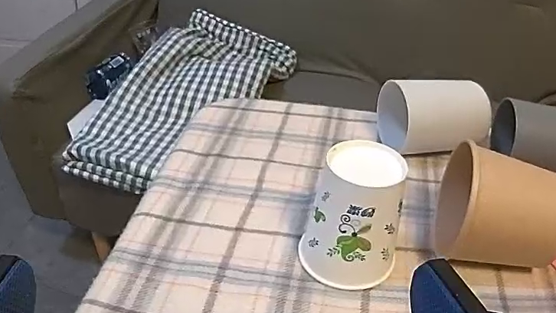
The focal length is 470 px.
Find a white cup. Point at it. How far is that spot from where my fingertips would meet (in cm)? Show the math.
Where the fingertips would meet: at (220, 251), depth ≈ 13.1 cm
White cup: at (347, 245), depth ≈ 28.7 cm
Forward = object depth − fingertip depth = 28.7 − 13.1 = 15.6 cm
Right of the fingertips ≈ 8.0 cm
Down from the fingertips ≈ 4.0 cm
Total distance = √(forward² + right² + down²) = √(15.6² + 8.0² + 4.0²) = 18.0 cm
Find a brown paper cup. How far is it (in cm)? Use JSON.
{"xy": [505, 211], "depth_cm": 26.8}
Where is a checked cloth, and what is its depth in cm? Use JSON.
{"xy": [215, 58], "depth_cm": 99.9}
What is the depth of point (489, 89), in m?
0.967
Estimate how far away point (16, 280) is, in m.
0.095
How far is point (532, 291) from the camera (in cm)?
28.0
